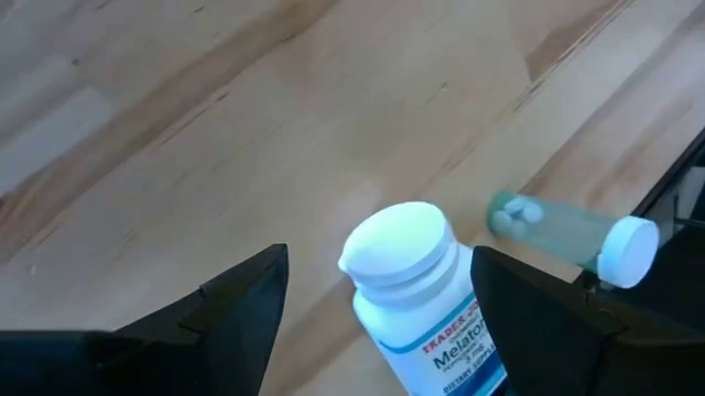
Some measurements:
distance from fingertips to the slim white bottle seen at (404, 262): 14 millimeters
